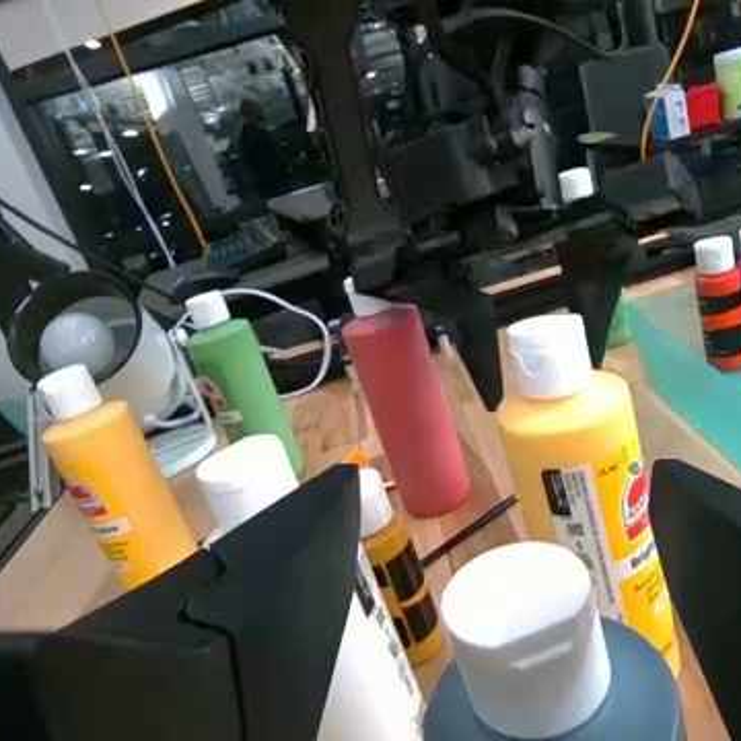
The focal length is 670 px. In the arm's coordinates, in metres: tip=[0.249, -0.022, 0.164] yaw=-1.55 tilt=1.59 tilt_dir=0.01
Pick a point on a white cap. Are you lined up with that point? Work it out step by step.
White cap: at (519, 614)
Spot straight below the gripper: (567, 646)
Offset right in the picture ~ -0.008 m
Offset up in the picture ~ 0.006 m
Picture right, in the arm's axes = (cos(yaw), sin(yaw)) = (cos(-1.55), sin(-1.55)) = (0.021, -1.000)
Picture up, in the arm's axes = (-sin(yaw), cos(yaw)) = (1.000, 0.021)
Move = offset right * picture right + offset up * picture up = -0.008 * (0.021, -1.000) + 0.006 * (1.000, 0.021) = (0.006, 0.008) m
Target = tip + move = (0.249, -0.022) + (0.006, 0.008) = (0.255, -0.014) m
Distance to move = sqrt(0.006**2 + 0.008**2) = 0.010 m
Lined up (within 0.02 m)? 0.010 < 0.02, so yes
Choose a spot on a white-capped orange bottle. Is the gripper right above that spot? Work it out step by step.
White-capped orange bottle: at (118, 490)
Spot straight below the gripper: (567, 646)
Offset right in the picture ~ -0.237 m
Offset up in the picture ~ 0.243 m
Picture right, in the arm's axes = (cos(yaw), sin(yaw)) = (cos(-1.55), sin(-1.55)) = (0.021, -1.000)
Picture up, in the arm's axes = (-sin(yaw), cos(yaw)) = (1.000, 0.021)
Move = offset right * picture right + offset up * picture up = -0.237 * (0.021, -1.000) + 0.243 * (1.000, 0.021) = (0.238, 0.242) m
Target = tip + move = (0.249, -0.022) + (0.238, 0.242) = (0.487, 0.220) m
Distance to move = sqrt(0.238**2 + 0.242**2) = 0.339 m
Lined up (within 0.02 m)? 0.339 >= 0.02, so no
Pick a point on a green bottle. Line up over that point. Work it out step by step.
Green bottle: at (223, 348)
Spot straight below the gripper: (567, 646)
Offset right in the picture ~ -0.204 m
Offset up in the picture ~ 0.380 m
Picture right, in the arm's axes = (cos(yaw), sin(yaw)) = (cos(-1.55), sin(-1.55)) = (0.021, -1.000)
Picture up, in the arm's axes = (-sin(yaw), cos(yaw)) = (1.000, 0.021)
Move = offset right * picture right + offset up * picture up = -0.204 * (0.021, -1.000) + 0.380 * (1.000, 0.021) = (0.376, 0.212) m
Target = tip + move = (0.249, -0.022) + (0.376, 0.212) = (0.625, 0.190) m
Distance to move = sqrt(0.376**2 + 0.212**2) = 0.432 m
Lined up before moving (within 0.02 m)? 0.432 >= 0.02, so no
